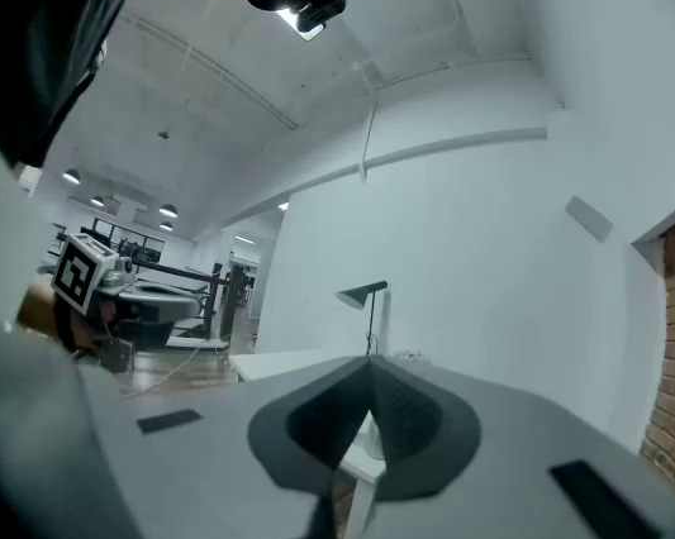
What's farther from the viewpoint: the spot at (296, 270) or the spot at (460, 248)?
the spot at (296, 270)
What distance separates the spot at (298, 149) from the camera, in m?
2.28m
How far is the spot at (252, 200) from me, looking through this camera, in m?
2.84m
